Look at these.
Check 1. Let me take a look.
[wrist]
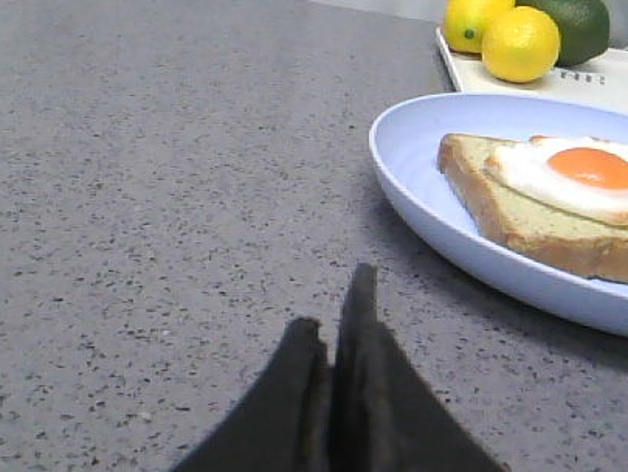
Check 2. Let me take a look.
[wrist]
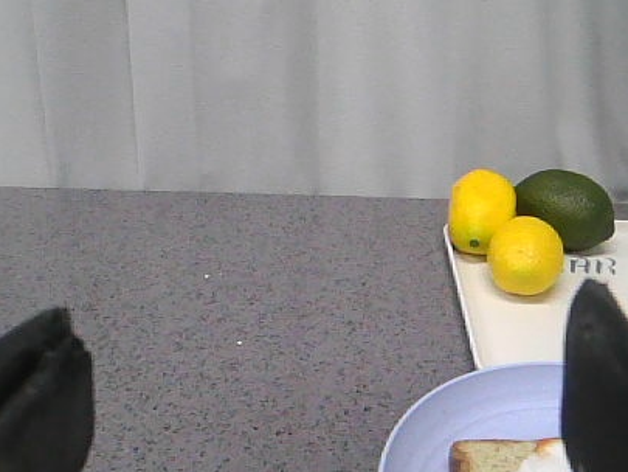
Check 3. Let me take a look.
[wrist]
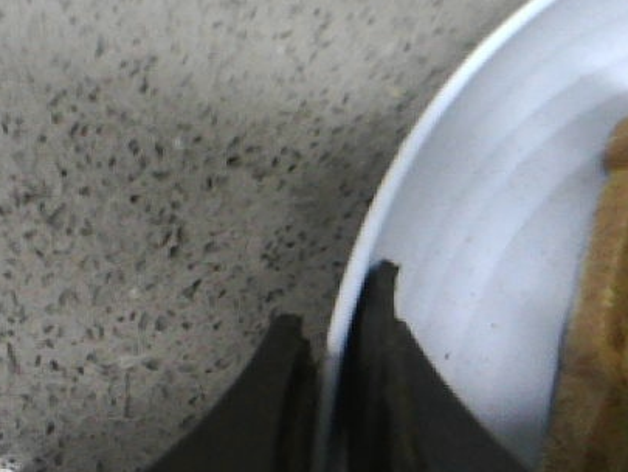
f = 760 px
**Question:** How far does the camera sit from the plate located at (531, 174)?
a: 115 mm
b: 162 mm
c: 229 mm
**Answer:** b

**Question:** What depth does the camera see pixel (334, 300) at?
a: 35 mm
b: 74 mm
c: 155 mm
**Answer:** c

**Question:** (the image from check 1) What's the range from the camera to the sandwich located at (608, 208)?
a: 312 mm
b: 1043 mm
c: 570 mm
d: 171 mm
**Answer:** a

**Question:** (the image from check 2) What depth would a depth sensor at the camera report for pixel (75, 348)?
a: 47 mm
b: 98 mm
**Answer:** b

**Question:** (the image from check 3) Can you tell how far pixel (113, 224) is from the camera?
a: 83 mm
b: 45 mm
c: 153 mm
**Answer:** c

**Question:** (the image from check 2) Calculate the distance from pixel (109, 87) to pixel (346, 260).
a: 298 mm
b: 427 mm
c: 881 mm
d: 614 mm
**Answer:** a

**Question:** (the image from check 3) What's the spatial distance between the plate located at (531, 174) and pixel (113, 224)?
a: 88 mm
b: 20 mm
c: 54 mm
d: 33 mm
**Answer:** a

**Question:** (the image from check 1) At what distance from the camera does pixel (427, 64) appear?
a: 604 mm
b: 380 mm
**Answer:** a

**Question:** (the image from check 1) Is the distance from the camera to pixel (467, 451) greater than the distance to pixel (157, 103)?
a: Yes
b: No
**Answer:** b

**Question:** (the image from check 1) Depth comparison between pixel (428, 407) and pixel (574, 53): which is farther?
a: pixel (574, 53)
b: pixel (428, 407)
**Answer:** a

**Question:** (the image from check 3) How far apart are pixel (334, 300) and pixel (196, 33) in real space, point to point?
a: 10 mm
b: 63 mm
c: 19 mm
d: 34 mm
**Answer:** b

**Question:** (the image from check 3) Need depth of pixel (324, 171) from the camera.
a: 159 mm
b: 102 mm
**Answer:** a

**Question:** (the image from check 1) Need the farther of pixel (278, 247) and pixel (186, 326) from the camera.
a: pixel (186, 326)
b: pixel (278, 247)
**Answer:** b

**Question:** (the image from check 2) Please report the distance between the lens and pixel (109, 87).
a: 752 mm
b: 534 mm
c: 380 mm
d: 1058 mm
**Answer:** a

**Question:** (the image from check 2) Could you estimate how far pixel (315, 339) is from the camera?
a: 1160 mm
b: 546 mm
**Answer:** b

